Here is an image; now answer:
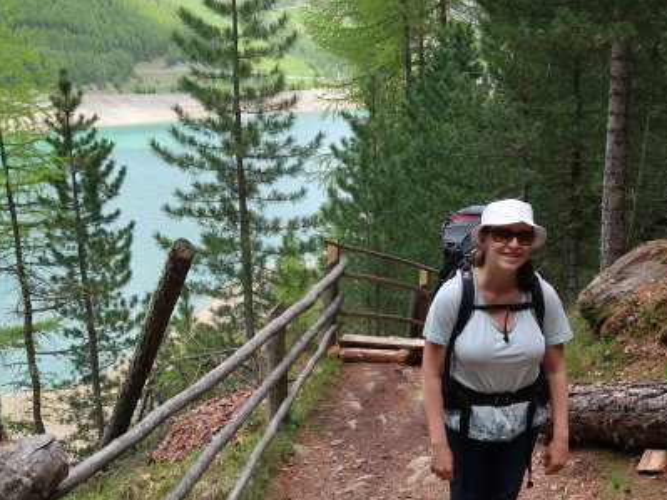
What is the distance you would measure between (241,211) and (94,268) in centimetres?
522

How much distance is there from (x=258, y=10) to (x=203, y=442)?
16.2 metres

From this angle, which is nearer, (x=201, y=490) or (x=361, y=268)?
(x=201, y=490)

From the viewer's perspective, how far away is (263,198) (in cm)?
2160

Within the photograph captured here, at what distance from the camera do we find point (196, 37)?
2055cm

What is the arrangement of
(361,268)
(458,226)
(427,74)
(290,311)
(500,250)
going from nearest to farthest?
(500,250) → (458,226) → (290,311) → (427,74) → (361,268)

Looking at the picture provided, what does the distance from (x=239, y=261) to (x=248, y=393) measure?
1321 centimetres

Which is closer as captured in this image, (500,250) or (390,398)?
(500,250)

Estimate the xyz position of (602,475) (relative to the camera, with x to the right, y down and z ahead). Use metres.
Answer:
(1.91, 1.60, 4.32)

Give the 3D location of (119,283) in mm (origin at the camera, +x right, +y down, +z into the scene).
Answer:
(-7597, 1211, 22404)

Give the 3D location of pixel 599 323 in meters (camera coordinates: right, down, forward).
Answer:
(2.95, 0.82, 6.87)

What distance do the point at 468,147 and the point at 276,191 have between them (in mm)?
9712

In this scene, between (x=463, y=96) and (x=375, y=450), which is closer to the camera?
(x=375, y=450)

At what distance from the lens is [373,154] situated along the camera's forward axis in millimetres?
18975

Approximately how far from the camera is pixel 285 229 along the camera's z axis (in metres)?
22.1

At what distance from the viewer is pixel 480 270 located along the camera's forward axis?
9.25 ft

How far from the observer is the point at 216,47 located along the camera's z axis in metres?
20.1

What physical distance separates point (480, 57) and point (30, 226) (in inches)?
450

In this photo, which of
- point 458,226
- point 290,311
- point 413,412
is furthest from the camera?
point 413,412

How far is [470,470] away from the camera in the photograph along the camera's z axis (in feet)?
9.82

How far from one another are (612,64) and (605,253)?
9.65 feet

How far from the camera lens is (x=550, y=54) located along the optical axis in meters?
12.0
